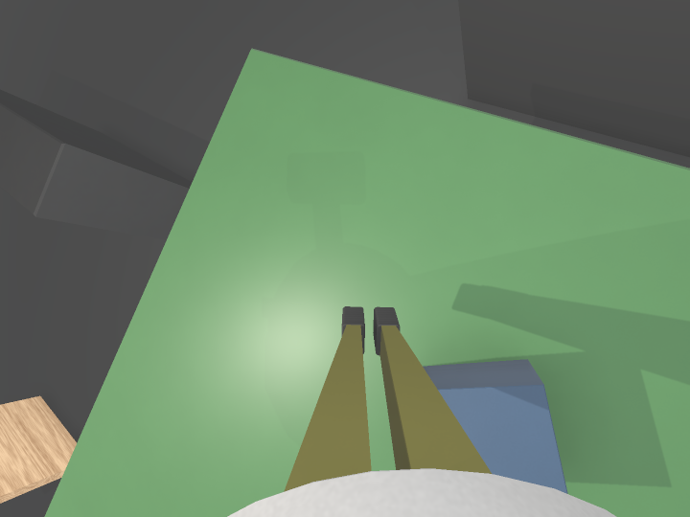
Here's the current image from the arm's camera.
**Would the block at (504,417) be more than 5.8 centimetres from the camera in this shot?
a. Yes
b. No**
a

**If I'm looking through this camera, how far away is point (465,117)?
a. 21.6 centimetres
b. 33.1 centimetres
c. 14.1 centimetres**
a

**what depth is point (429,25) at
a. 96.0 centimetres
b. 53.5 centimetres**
a

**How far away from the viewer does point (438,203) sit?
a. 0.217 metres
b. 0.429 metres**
a

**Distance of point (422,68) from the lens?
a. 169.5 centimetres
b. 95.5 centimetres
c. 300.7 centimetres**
b

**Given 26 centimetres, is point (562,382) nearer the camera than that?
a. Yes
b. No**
a

